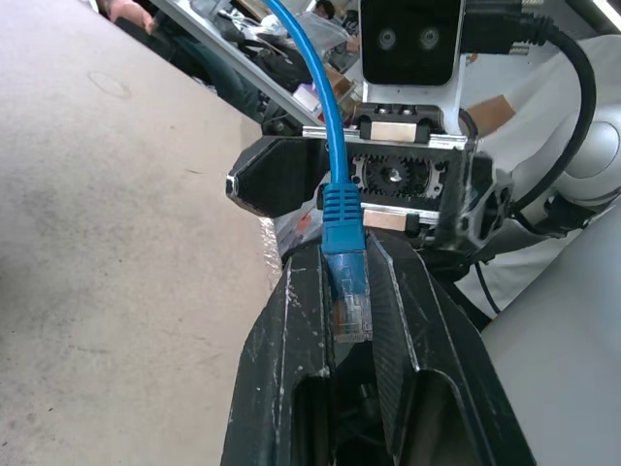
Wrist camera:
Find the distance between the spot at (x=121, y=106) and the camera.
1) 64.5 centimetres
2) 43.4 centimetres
2
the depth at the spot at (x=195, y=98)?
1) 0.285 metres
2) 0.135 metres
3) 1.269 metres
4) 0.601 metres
4
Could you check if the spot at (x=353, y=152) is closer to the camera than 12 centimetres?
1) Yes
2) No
2
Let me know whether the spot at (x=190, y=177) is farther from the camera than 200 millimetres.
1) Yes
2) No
1
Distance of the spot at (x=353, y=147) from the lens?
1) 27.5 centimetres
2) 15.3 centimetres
2
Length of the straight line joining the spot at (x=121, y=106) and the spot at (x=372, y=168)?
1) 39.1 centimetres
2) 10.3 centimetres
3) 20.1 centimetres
1
